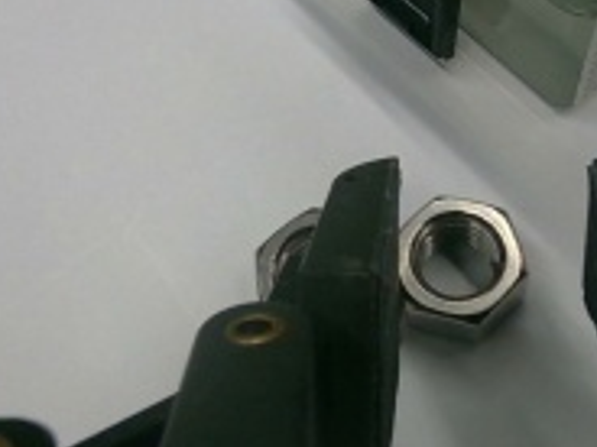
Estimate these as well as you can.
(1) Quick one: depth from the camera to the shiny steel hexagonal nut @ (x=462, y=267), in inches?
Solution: 4.9 inches
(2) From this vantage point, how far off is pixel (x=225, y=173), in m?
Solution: 0.141 metres
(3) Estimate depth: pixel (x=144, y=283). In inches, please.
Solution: 5.3 inches
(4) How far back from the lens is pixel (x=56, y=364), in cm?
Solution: 13.2 centimetres
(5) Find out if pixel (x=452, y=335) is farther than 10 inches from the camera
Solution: no
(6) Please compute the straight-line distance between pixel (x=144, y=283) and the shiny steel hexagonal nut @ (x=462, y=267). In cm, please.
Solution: 5.7 centimetres
